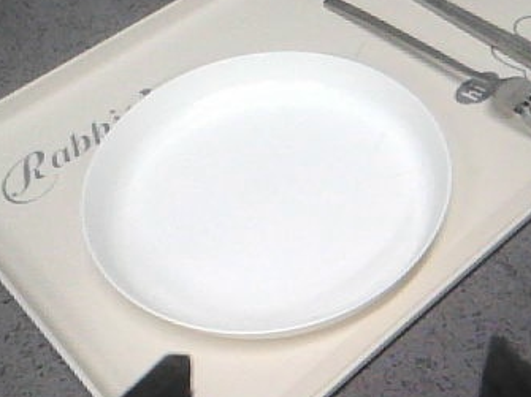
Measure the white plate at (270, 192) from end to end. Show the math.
Physical size ≈ 18.2 cm
Edge pixels: (84, 193), (449, 193)
Size in the image = 449 - 84 = 365 px
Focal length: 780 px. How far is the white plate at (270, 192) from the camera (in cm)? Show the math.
Distance = focal length * physical size / size in the image = 780 * 18.2 / 365 = 38.9 cm
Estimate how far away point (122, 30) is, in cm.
49.7
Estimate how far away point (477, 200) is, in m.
0.390
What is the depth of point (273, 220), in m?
0.390
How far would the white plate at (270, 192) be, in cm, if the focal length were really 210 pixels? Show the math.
Distance = focal length * physical size / size in the image = 210 * 18.2 / 365 = 10.5 cm
